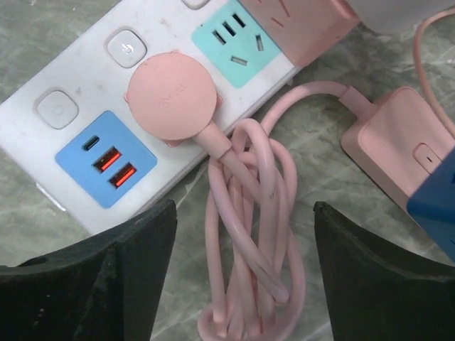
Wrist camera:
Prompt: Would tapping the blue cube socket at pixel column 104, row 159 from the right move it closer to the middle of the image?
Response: no

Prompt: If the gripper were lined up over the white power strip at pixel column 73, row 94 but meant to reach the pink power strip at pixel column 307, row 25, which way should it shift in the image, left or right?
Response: right

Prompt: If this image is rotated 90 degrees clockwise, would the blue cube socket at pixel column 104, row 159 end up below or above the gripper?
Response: above

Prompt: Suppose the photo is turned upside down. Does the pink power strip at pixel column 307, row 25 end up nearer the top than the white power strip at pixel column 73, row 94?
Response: no

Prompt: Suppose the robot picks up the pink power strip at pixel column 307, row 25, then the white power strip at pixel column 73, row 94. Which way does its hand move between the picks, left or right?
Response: left

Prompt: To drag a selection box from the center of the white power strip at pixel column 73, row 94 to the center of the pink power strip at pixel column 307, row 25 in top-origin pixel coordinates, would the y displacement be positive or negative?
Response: negative

